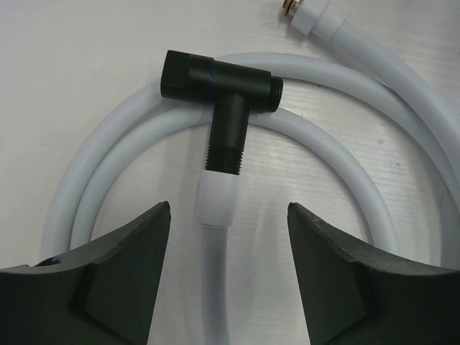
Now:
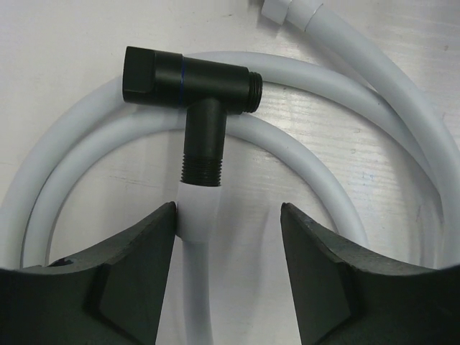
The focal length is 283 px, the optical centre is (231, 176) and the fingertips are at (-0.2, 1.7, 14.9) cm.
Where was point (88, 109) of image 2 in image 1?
[137, 103]
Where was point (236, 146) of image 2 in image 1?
[271, 137]
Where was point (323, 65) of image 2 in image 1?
[349, 67]
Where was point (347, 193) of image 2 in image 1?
[374, 182]
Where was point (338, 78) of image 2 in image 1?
[364, 78]
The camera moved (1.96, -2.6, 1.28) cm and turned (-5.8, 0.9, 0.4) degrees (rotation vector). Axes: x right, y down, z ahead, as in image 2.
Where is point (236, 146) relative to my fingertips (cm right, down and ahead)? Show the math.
Match in image 1: (271, 137)
Lens distortion: small
Without the rotation = (271, 137) rotated by (5.8, -0.9, -0.4) degrees = (267, 107)
Parallax in y = 107 - 146 = -39 px
Pixels from centre = 107 - 176 = -69 px
Depth = (focal length * move down - pixels from centre * move ahead) / parallax = (283 * (-2.6) - (-69) * 1.28) / (-39) = (-735.8 - (-88.32)) / (-39) = -647.48 / (-39) = 16.6 cm
Right of the camera = (x - centre x) * depth / focal length = (236 - 231) * 16.6 / 283 = 0.3 cm
Down from the camera = (y - centre y) * depth / focal length = (146 - 176) * 16.6 / 283 = -1.8 cm
Offset = (right, down, depth) - fingertips = (0.3, -1.8, 16.6) - (-0.2, 1.7, 14.9) = (0.5, -3.5, 1.7) cm
Between the fingers? no
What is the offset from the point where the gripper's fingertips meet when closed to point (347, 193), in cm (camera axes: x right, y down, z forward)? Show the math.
Match in image 1: (374, 182)
Lens distortion: small
Without the rotation = (374, 182) rotated by (5.8, -0.9, -0.4) degrees = (369, 152)
Parallax in y = 152 - 193 = -41 px
Pixels from centre = 152 - 176 = -24 px
Depth = (focal length * move down - pixels from centre * move ahead) / parallax = (283 * (-2.6) - (-24) * 1.28) / (-41) = (-735.8 - (-30.72)) / (-41) = -705.08 / (-41) = 17.2 cm
Right of the camera = (x - centre x) * depth / focal length = (347 - 231) * 17.2 / 283 = 7.1 cm
Down from the camera = (y - centre y) * depth / focal length = (193 - 176) * 17.2 / 283 = 1.0 cm
Offset = (right, down, depth) - fingertips = (7.1, 1.0, 17.2) - (-0.2, 1.7, 14.9) = (7.3, -0.7, 2.3) cm
Between the fingers? no
